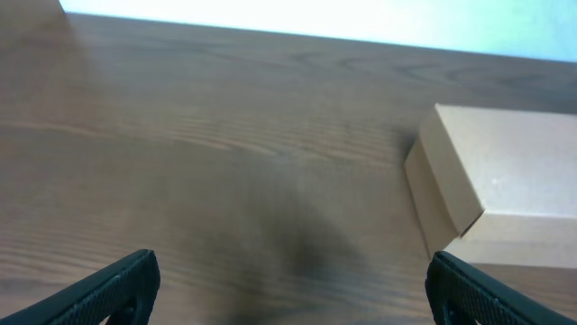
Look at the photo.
### What distance along the pointing axis separates the jaws from the small white box at pixel (491,162)? Reply in plain English.
Projected onto the approach axis, the distance from the fingertips to the small white box at pixel (491,162) comes to 160 mm.

### Give the lateral move that would center the gripper on the small white box at pixel (491,162). Reply in plain English.
The TCP must translate sideways to align with the small white box at pixel (491,162), by 177 mm to the right.

